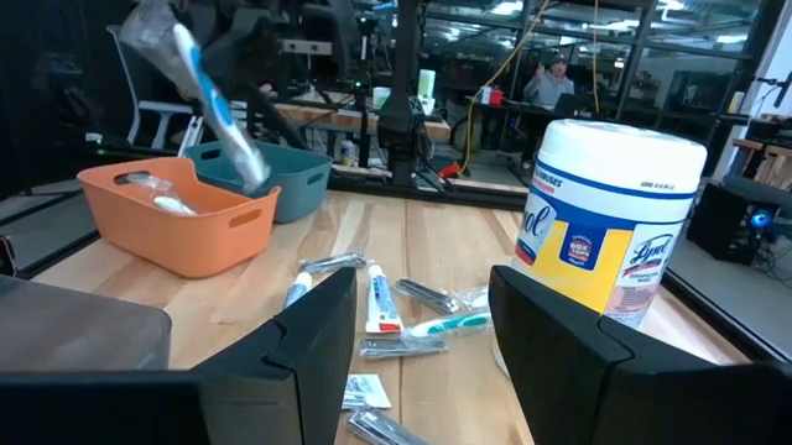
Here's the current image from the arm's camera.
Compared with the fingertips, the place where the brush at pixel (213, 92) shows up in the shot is higher.
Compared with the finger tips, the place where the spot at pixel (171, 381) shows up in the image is lower.
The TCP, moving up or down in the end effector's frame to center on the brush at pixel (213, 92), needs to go 0.04 metres up.
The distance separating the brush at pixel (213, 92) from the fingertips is 0.26 metres.
